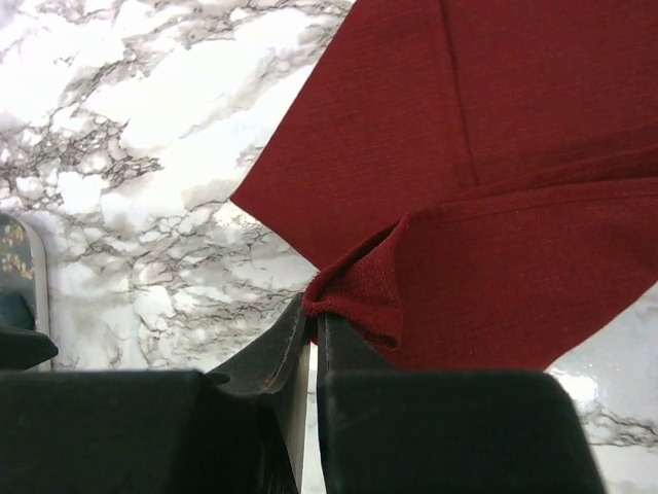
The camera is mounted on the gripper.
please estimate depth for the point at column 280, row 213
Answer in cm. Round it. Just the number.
29
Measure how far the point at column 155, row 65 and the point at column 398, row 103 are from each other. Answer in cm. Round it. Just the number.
22
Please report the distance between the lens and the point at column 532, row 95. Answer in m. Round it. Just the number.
0.25
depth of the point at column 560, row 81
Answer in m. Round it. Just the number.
0.24
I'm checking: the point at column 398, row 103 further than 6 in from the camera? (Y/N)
Y
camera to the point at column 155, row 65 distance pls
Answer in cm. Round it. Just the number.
34
